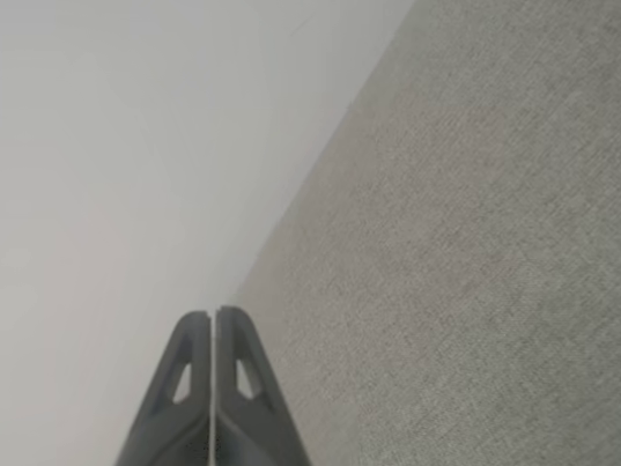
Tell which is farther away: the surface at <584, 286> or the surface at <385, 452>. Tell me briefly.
The surface at <385, 452> is farther.

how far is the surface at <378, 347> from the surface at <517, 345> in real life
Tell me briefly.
Straight line: 7.8 cm.

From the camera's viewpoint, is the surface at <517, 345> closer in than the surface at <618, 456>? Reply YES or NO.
NO

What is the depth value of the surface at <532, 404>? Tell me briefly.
It's 19.8 cm away.

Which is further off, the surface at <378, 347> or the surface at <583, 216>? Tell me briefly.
The surface at <378, 347> is further.

